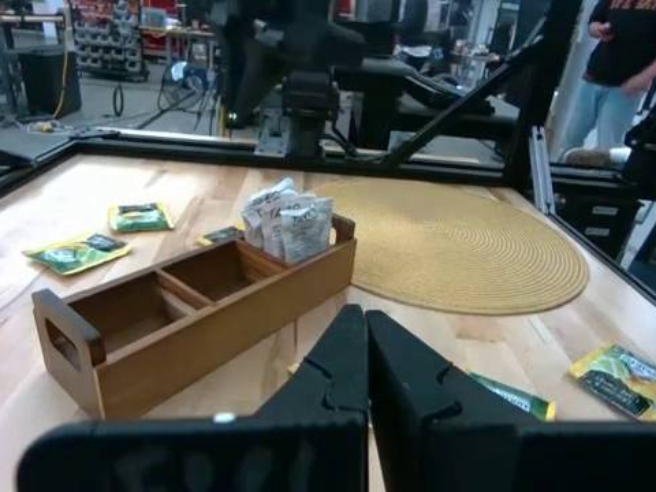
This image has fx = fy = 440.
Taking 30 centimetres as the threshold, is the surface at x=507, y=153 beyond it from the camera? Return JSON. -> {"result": true}
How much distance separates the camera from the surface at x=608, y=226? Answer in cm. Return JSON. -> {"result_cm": 92.8}
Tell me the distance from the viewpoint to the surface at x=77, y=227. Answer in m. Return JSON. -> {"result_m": 0.477}
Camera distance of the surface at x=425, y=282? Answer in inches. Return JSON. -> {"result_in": 17.3}
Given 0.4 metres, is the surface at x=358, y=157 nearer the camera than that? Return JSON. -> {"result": false}
